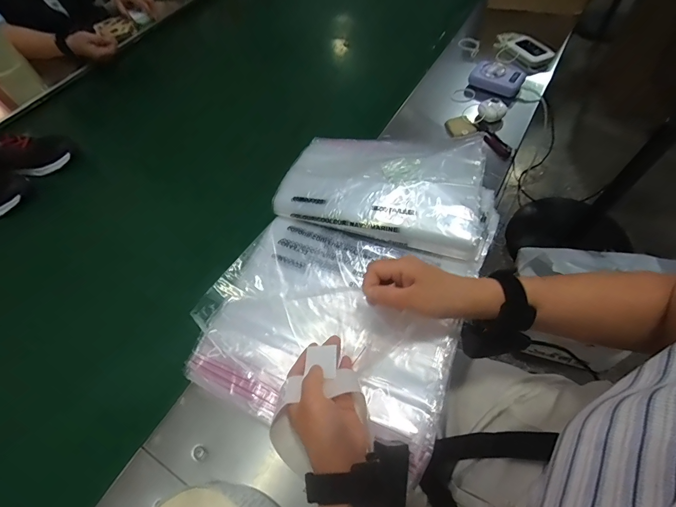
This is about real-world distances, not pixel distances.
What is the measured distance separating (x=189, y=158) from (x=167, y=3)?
49.2cm

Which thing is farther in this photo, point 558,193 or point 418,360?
point 558,193

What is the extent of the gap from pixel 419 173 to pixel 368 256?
0.135 meters

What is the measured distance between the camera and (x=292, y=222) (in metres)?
0.505

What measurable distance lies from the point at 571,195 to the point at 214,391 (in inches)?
56.47

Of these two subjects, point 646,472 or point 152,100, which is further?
point 152,100

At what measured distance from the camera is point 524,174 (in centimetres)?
138.6

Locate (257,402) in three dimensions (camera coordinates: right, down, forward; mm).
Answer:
(-91, 167, 387)

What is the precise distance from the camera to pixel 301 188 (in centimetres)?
50.7

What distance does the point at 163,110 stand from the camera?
127.1cm

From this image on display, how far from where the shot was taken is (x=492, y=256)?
4.132 feet

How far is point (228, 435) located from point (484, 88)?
0.756m

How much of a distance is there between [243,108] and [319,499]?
3.958 feet

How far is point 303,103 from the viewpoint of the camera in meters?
1.104

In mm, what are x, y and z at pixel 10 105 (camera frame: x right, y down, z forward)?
(-793, -357, 833)

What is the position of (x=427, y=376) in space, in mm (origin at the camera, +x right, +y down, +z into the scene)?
(101, 141, 391)

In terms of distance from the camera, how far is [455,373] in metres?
0.518

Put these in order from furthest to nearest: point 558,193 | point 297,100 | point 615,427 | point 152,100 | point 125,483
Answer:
1. point 558,193
2. point 152,100
3. point 297,100
4. point 125,483
5. point 615,427

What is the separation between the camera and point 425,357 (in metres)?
0.398

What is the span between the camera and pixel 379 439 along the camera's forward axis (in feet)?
1.200

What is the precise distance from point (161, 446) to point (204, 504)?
107mm

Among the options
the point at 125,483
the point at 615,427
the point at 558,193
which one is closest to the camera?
the point at 615,427

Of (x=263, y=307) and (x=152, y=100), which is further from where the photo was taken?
(x=152, y=100)
